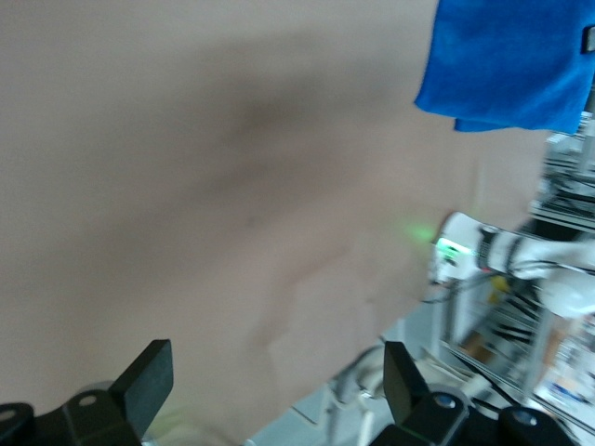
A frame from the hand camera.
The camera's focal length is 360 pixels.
The image puts the spot at (557, 22) at a depth of 355 mm.
Depth comparison of the spot at (189, 185) and the towel at (509, 64): the farther is the spot at (189, 185).
The spot at (490, 79) has a depth from the camera of 387 mm.
Measured from the camera, the spot at (436, 250) is 1062 mm away.
From where the picture was taken, the spot at (575, 297) is about 797 mm away.
